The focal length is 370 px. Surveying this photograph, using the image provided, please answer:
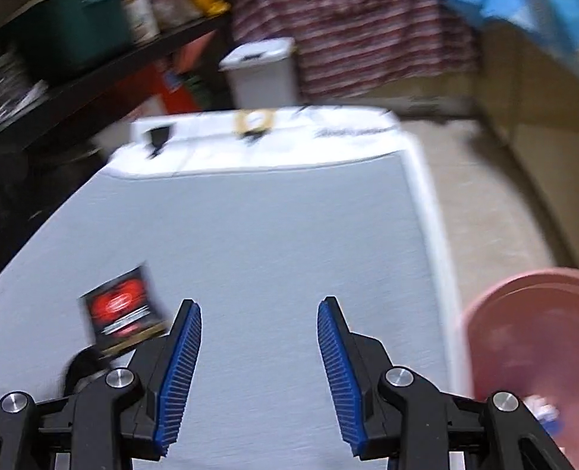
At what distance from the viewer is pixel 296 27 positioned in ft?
3.45

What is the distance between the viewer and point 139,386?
7.4 centimetres

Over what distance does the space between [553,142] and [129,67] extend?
2.804 ft

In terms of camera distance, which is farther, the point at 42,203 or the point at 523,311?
the point at 42,203

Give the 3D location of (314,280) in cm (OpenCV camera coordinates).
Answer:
(2.1, 3.7, 29.5)

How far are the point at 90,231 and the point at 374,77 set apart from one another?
1.04 meters

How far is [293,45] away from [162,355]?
3.922 feet

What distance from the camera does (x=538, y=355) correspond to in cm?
33.8

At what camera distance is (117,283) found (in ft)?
1.05

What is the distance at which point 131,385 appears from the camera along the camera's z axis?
2.88 inches

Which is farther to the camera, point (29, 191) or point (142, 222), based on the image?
point (29, 191)

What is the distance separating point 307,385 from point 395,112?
121.3 centimetres

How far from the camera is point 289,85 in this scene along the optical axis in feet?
3.44

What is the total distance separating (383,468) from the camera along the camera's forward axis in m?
0.17

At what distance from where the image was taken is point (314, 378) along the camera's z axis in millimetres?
226

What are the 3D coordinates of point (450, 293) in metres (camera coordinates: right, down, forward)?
(0.125, 0.046, 0.263)

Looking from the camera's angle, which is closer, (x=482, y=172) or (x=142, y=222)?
(x=142, y=222)

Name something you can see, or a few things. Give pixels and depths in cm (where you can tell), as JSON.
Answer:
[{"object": "grey table", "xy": [277, 248], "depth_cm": 33.3}, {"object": "small black-and-red wrapper", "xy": [122, 316], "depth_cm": 28.5}, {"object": "pink bin", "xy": [574, 379]}]
